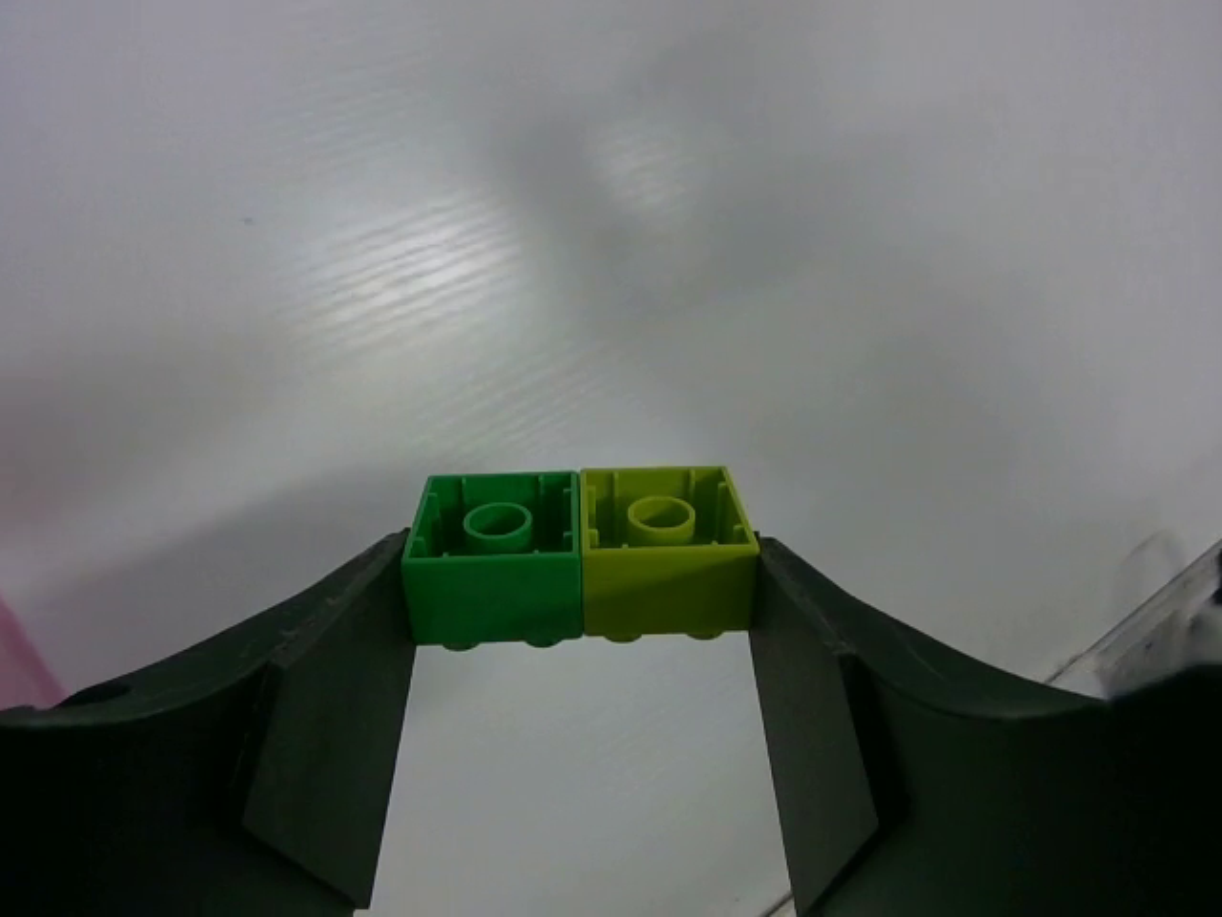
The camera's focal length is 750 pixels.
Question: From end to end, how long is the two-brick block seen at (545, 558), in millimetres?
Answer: 63 millimetres

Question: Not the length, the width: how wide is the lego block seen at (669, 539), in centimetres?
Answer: 3.1 centimetres

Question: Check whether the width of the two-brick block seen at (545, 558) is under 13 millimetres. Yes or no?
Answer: No

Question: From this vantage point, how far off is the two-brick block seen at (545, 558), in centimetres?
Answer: 13.1 centimetres

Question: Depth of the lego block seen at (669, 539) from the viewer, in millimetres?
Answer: 139 millimetres

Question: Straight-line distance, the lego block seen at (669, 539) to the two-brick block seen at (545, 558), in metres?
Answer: 0.024 metres

